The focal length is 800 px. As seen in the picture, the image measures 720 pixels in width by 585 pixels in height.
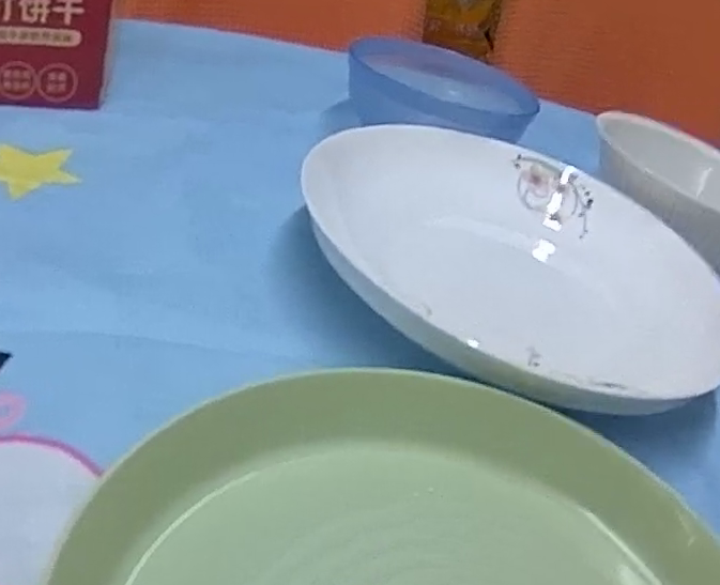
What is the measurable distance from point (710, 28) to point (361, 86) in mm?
841

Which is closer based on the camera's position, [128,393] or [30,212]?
[128,393]

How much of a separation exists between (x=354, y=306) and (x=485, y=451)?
8.6cm

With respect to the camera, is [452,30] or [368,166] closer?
[368,166]

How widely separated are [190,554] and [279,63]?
0.370 m

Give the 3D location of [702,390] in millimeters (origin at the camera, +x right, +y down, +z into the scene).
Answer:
(111, 28, 240)

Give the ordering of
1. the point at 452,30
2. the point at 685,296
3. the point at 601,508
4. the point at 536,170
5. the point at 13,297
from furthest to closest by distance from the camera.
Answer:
the point at 452,30
the point at 536,170
the point at 685,296
the point at 13,297
the point at 601,508

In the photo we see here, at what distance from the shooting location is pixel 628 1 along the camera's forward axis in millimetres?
969

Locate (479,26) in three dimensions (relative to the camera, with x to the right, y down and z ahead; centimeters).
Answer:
(20.8, -45.4, 129.1)

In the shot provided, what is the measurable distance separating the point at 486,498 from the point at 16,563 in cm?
11.4

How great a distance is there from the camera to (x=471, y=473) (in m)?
0.199

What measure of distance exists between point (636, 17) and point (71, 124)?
2.807 feet

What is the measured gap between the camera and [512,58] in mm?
955

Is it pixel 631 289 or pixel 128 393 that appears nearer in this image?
pixel 128 393

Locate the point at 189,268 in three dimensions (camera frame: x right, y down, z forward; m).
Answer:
(-0.057, -0.009, 0.269)

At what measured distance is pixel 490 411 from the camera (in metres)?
0.202

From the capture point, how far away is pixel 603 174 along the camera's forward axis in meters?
0.384

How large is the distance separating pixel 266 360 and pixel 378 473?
2.40 inches

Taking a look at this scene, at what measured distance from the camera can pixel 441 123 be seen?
0.362 metres

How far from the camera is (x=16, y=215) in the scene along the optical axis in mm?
272

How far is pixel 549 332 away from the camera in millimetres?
293

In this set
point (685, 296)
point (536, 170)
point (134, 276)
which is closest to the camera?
point (134, 276)

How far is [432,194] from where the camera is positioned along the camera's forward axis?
1.120 ft
